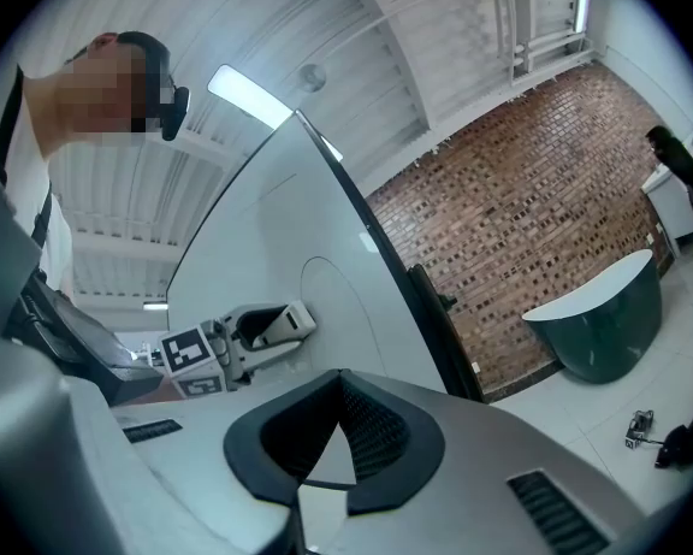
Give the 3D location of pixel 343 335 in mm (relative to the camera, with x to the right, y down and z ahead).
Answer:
(-5, 94, 288)

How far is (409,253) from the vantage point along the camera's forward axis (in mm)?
1898

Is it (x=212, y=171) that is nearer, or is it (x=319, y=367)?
(x=319, y=367)

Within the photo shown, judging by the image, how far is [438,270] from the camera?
68.32 inches

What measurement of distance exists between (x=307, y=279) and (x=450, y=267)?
5.713 ft

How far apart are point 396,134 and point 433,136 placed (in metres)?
0.462

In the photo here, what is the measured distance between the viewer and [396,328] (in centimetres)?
25.2

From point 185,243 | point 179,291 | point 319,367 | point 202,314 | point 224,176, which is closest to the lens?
point 319,367

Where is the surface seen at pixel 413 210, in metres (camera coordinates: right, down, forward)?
(0.740, -0.745, 1.884)

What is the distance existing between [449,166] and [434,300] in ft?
7.108

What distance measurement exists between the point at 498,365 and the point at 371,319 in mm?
1985

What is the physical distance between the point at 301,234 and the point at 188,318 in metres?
0.715

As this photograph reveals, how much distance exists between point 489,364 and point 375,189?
2299 mm

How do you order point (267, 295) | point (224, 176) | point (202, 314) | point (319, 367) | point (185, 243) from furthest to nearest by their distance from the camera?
point (185, 243) → point (224, 176) → point (202, 314) → point (267, 295) → point (319, 367)

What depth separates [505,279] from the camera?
4.606 ft

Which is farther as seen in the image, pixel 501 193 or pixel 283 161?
pixel 501 193

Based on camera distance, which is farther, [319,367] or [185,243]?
[185,243]

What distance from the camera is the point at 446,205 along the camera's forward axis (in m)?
1.703

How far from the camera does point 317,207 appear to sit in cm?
34.6

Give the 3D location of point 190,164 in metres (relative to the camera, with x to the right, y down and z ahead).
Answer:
(-1.478, -1.094, 1.233)

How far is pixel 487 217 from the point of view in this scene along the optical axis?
4.907 feet

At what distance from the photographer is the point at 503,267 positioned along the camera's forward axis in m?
1.420

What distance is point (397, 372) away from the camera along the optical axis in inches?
9.46
